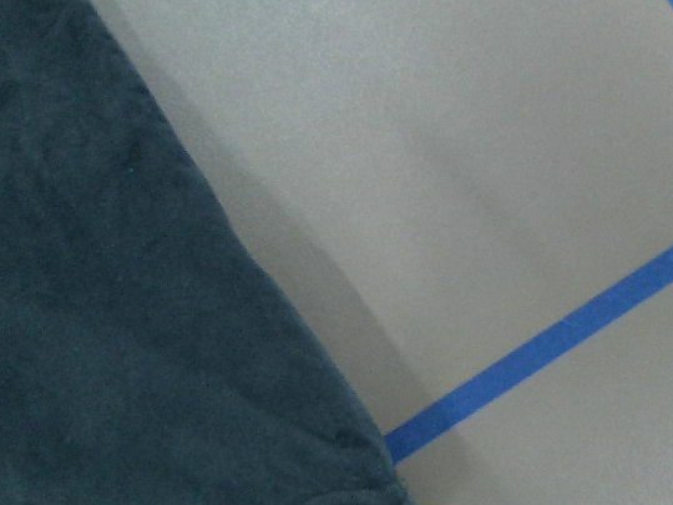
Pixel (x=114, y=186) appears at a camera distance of 20.5 cm.
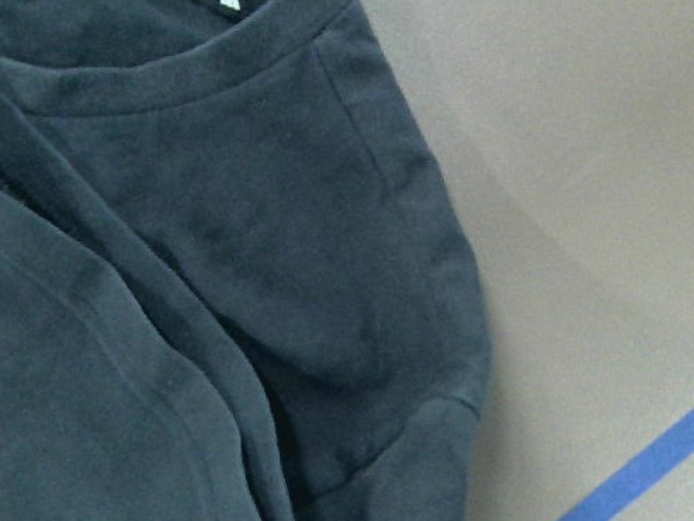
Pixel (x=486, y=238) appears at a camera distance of 19.9 cm.
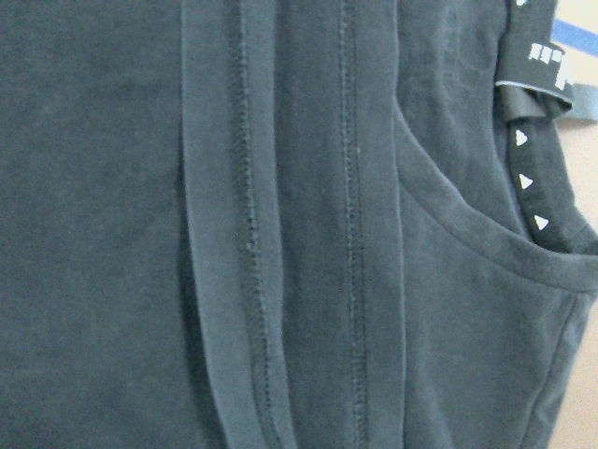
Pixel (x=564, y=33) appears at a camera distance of 19.2 cm.
